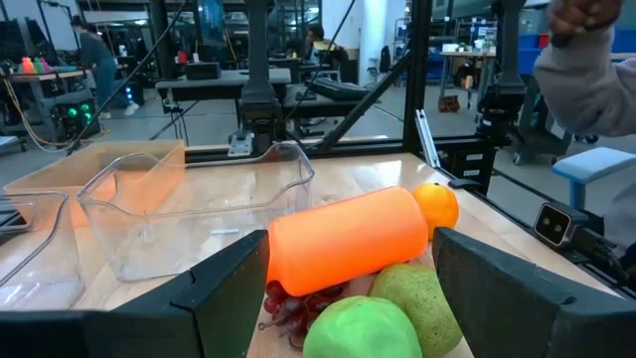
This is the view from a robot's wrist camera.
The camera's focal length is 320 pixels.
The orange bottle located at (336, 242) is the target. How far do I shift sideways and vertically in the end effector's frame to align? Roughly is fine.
3 mm right, 86 mm down.
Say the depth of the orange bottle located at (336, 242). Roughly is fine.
274 mm.
